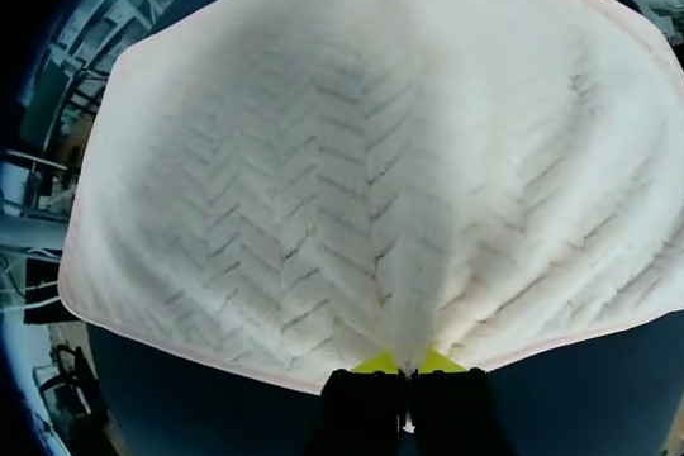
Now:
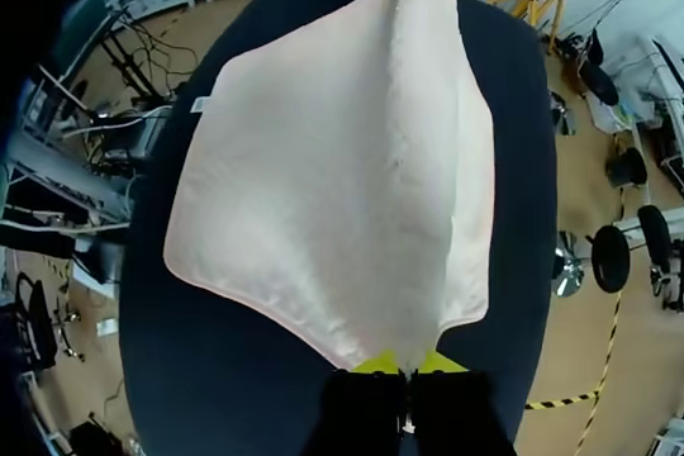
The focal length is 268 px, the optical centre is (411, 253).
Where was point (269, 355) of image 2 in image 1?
[259, 455]
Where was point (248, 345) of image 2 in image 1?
[225, 438]
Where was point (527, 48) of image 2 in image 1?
out of view
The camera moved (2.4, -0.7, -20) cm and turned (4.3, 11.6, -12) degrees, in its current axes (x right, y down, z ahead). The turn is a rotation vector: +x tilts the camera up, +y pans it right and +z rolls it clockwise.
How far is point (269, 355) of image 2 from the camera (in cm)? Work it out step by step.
In image 1: (259, 455)
Lens distortion: too large to triangulate
Estimated depth ≈ 28.7 cm
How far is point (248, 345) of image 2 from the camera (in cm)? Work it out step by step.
In image 1: (225, 438)
Lens distortion: too large to triangulate
Estimated depth ≈ 28.2 cm
